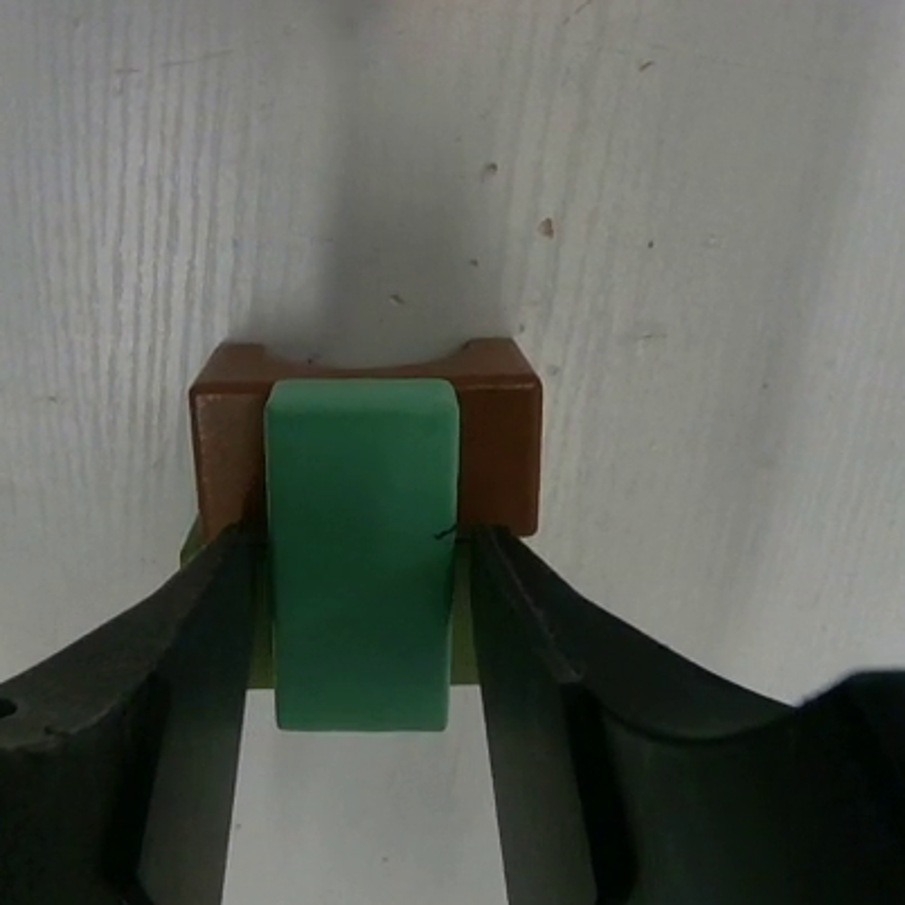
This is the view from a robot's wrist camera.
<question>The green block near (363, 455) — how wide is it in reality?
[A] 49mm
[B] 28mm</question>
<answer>B</answer>
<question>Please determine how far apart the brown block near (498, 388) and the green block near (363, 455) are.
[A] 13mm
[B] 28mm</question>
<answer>B</answer>
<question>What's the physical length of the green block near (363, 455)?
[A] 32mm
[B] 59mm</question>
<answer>B</answer>
